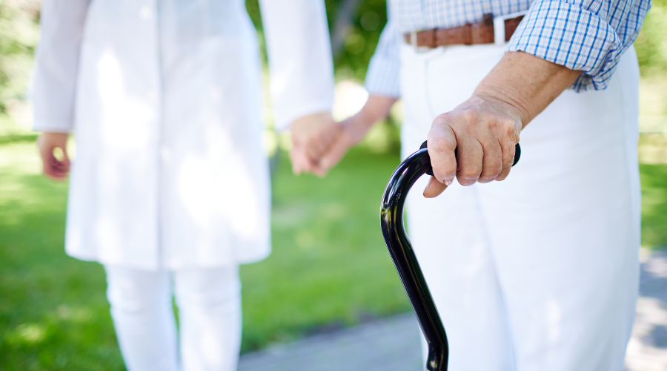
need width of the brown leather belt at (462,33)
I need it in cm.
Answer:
For the brown leather belt at (462,33), the width is 2.9 centimeters.
